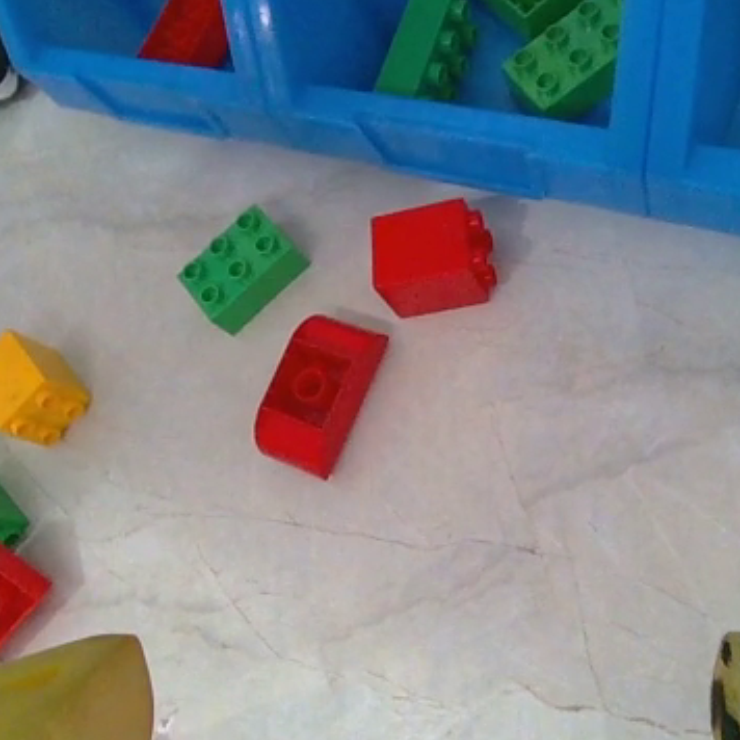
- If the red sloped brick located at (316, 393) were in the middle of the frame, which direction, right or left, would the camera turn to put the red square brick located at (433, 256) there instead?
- Right
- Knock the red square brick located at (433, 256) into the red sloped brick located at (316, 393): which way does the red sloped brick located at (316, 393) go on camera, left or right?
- Left
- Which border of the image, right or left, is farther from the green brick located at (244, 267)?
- Right
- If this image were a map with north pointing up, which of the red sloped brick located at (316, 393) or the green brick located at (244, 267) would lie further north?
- The green brick
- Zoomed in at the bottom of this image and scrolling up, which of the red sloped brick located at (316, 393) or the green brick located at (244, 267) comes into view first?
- The red sloped brick
